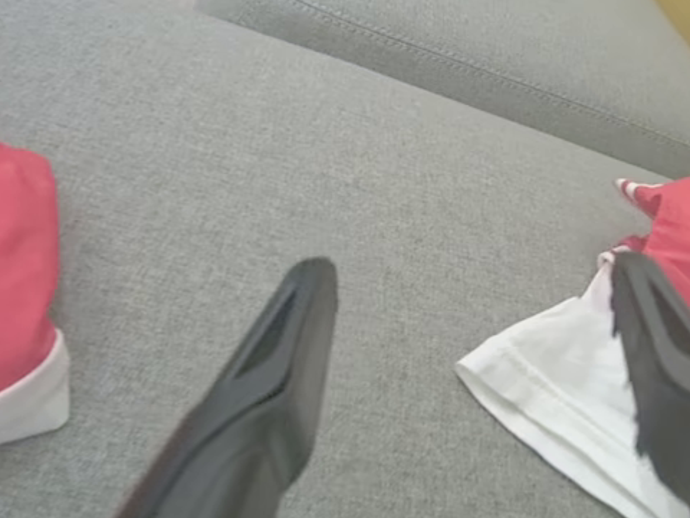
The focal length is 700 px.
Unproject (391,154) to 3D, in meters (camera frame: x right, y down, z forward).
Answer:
(0.023, -0.050, 0.333)

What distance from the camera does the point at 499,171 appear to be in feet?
1.165

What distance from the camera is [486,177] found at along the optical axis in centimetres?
34.5

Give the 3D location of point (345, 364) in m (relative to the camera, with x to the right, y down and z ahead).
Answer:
(0.001, 0.033, 0.228)

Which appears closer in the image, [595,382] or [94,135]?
[595,382]

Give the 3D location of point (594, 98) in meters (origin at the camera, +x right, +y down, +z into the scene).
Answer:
(0.219, -0.141, 0.587)

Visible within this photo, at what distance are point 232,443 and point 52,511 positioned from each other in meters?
0.122

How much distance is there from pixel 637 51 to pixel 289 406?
2.254 ft

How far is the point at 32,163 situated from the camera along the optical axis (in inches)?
9.62

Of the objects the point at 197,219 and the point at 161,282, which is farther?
the point at 197,219

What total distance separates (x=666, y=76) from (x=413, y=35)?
10.75 inches

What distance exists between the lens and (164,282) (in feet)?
0.768

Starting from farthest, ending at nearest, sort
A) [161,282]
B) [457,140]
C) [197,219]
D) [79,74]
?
1. [457,140]
2. [79,74]
3. [197,219]
4. [161,282]

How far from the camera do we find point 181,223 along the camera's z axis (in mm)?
255

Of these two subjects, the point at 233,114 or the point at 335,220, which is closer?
the point at 335,220

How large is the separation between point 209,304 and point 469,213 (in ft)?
0.430

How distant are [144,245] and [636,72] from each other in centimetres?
54.0

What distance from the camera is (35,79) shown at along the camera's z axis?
297 millimetres

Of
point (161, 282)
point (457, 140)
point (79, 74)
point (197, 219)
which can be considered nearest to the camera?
point (161, 282)

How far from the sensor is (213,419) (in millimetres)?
80

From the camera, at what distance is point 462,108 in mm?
421

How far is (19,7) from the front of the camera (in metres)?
0.343

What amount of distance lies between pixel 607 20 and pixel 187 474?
2.373 ft
